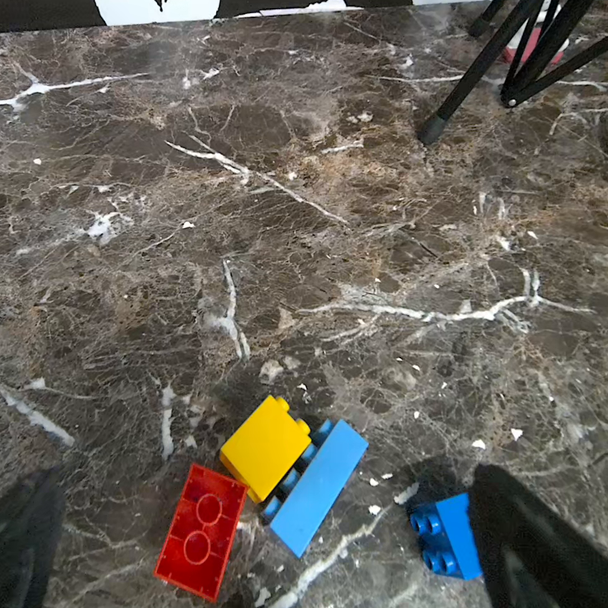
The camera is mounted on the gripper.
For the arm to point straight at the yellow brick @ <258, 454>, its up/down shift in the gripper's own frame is 10.2 cm down.
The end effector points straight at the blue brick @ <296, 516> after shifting 1.9 cm right and 11.7 cm down.
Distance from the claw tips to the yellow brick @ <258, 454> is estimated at 13.5 cm.
